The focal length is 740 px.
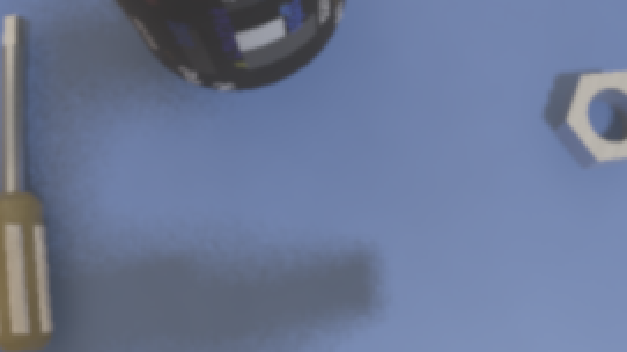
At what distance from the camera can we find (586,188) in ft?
0.69

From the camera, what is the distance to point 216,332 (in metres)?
0.21

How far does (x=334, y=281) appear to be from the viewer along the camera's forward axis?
8.21 inches

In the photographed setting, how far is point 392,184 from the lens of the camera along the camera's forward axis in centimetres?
21.3

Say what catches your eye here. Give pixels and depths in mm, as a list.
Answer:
- nut (625,107): 208 mm
- screwdriver (15,218): 197 mm

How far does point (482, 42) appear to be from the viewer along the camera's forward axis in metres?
0.22

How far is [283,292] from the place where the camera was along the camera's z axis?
8.21 inches

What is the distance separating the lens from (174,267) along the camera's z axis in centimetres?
21.1

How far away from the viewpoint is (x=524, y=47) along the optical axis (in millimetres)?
219
